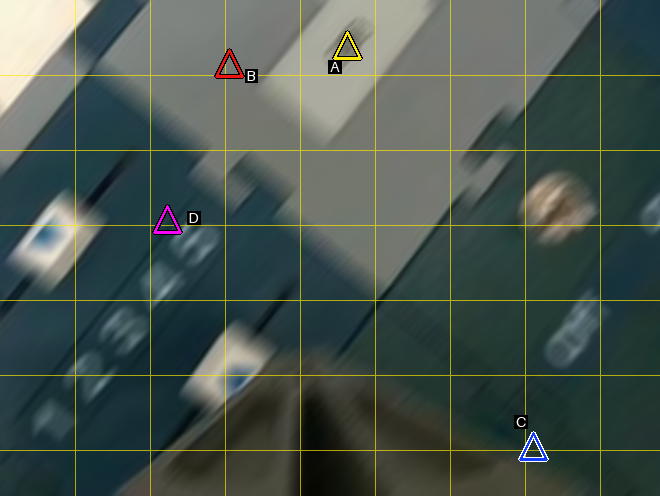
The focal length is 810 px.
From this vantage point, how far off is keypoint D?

0.213 m.

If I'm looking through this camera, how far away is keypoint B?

0.217 m.

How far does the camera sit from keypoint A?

0.225 m.

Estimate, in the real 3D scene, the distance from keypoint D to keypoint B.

0.046 m.

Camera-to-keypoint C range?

0.231 m.

